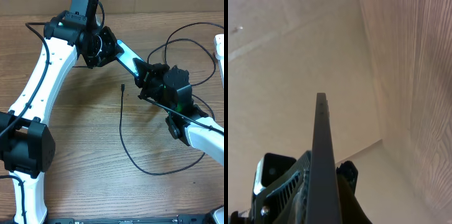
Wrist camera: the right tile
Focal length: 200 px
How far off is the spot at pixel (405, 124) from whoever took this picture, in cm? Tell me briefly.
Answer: The camera is 53.6 centimeters from the spot at pixel (405, 124).
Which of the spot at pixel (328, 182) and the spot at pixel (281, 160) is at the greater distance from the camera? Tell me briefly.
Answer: The spot at pixel (281, 160) is deeper.
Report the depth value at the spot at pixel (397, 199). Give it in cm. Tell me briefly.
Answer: Looks like 85.9 centimeters.
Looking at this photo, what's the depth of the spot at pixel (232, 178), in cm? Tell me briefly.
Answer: 65.2 centimeters.
